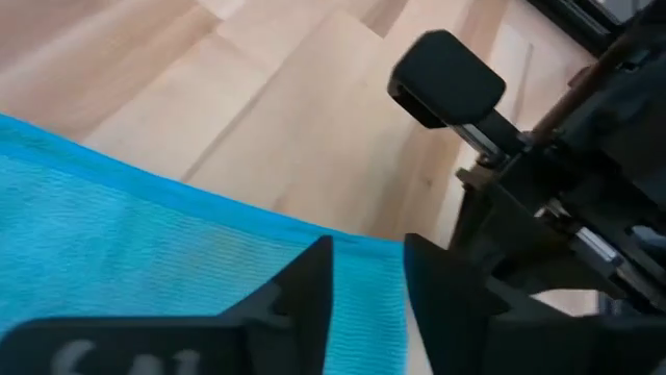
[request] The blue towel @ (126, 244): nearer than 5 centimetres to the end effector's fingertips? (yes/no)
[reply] No.
